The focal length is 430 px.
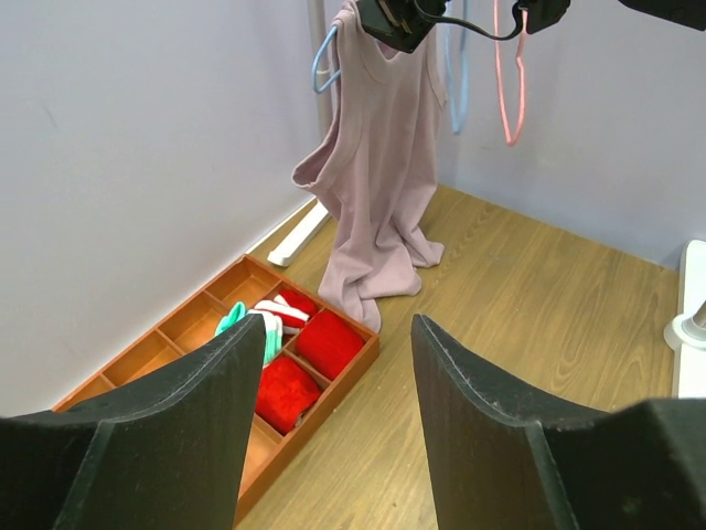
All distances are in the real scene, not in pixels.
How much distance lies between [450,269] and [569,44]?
36.3 cm

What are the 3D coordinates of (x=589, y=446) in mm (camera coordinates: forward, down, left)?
(43, 18, -23)

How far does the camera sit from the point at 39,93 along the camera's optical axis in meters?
0.422

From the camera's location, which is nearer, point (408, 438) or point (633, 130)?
point (408, 438)

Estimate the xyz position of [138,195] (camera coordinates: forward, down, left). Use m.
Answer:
(0.551, -0.095, 0.279)

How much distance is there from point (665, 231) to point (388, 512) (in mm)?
611

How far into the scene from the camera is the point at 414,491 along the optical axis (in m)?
0.480

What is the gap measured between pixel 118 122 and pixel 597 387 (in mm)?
669

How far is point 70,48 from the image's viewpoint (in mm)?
428

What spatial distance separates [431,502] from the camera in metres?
0.471

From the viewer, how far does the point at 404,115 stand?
0.573m

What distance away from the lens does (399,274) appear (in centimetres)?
66.8

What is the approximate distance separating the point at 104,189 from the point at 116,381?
25.2cm

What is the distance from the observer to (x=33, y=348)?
0.519m

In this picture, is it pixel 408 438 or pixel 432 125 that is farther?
pixel 432 125

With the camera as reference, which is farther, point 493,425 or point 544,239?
point 544,239

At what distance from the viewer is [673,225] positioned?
678 millimetres

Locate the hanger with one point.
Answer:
(323, 61)
